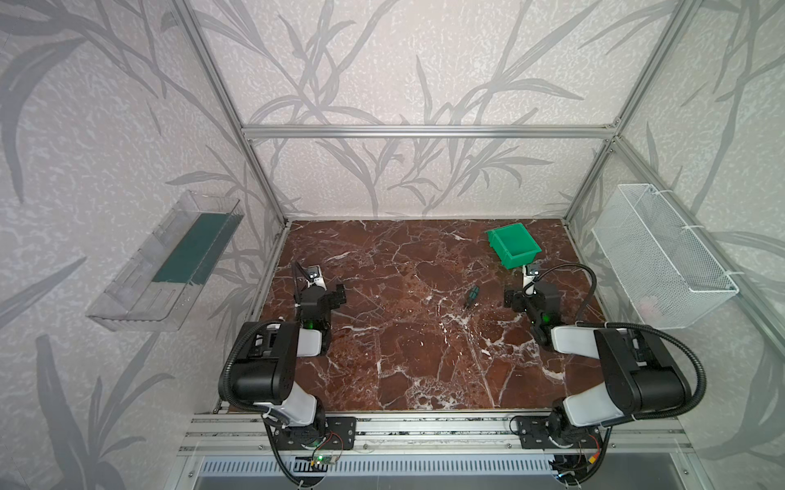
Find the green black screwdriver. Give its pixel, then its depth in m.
(475, 292), 0.997 m
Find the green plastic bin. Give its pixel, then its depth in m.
(513, 245), 1.052 m
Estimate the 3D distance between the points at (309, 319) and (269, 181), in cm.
63.1
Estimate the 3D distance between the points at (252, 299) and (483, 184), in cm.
94.7
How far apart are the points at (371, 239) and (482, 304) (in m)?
0.483
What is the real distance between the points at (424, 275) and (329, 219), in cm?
47.8
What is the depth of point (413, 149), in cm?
104.2
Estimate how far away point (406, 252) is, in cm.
113.3
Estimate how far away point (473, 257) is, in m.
1.119
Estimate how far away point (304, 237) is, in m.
1.185
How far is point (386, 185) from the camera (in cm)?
115.7
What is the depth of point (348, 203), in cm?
122.1
